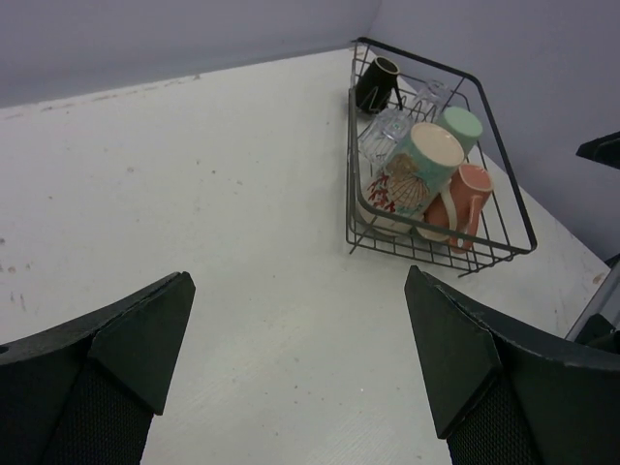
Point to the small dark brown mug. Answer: <377, 84>
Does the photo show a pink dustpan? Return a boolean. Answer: False
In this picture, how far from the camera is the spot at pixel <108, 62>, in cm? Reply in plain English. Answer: Approximately 57.5 centimetres.
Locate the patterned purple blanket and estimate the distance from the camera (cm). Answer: This image doesn't seem to have a patterned purple blanket in it.
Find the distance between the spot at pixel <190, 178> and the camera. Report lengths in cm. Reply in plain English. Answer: Roughly 52.0 centimetres.
